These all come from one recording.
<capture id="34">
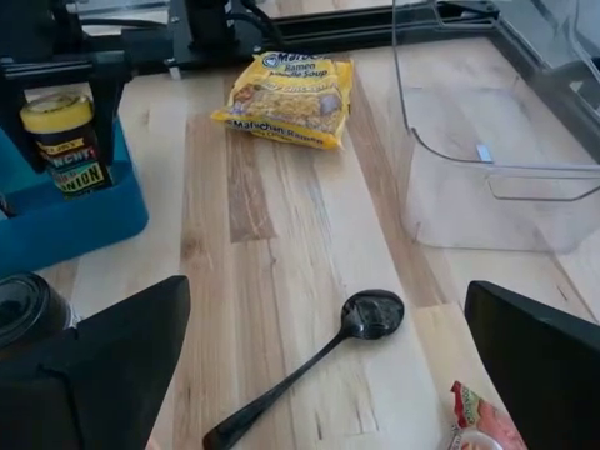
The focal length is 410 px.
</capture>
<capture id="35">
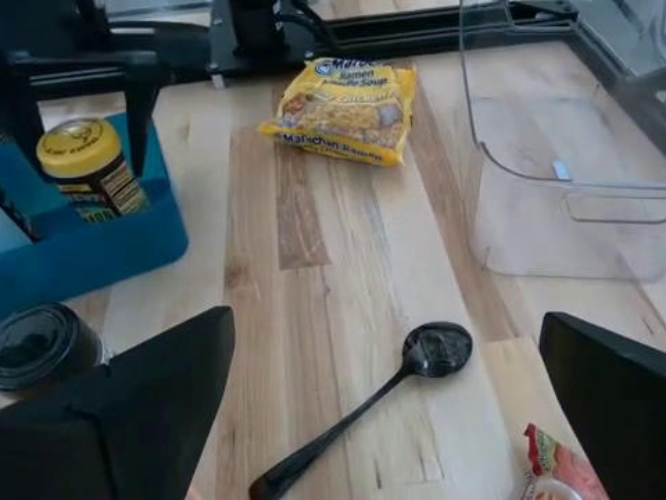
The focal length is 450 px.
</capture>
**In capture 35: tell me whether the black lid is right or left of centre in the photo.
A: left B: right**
A: left

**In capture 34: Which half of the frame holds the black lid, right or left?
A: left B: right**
A: left

